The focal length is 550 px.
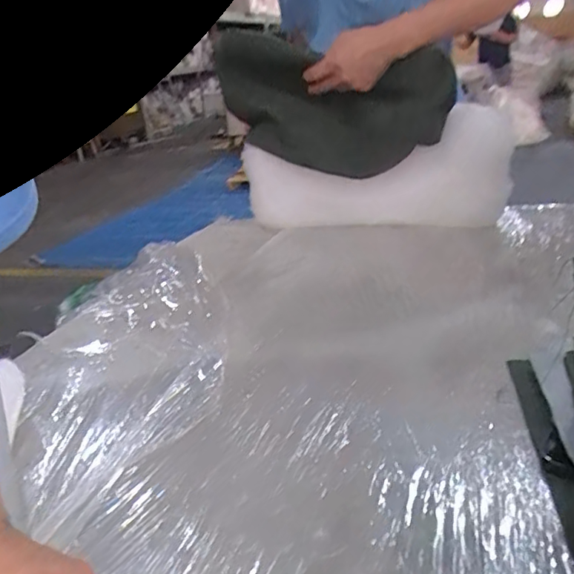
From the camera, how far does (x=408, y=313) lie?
70.5 cm

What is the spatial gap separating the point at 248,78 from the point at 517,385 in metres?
0.741

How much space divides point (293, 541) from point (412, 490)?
3.98 inches

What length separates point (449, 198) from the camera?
925 millimetres

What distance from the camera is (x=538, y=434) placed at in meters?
0.457

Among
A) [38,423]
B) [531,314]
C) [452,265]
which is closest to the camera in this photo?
[38,423]

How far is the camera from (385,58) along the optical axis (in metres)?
0.884

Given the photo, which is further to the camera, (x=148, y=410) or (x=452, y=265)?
(x=452, y=265)

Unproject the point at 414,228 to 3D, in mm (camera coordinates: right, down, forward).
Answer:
(235, -107, 1002)

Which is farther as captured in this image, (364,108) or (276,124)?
(276,124)

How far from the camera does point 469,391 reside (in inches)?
20.90

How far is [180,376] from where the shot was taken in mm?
606

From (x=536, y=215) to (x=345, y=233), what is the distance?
347 millimetres

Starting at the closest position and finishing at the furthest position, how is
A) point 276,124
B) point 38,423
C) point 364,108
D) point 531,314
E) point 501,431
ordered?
point 501,431 → point 38,423 → point 531,314 → point 364,108 → point 276,124

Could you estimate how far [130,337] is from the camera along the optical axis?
2.347 ft

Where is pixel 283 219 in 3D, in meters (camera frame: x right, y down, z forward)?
(-0.007, -0.134, 1.076)

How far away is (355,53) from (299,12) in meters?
0.266

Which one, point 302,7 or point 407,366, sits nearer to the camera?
point 407,366

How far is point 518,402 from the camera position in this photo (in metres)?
0.503

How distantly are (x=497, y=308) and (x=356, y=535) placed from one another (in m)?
0.389

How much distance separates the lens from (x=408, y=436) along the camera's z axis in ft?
1.592

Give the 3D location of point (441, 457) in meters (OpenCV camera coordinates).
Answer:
(0.128, 0.141, 0.453)

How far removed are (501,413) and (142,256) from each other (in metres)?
0.688
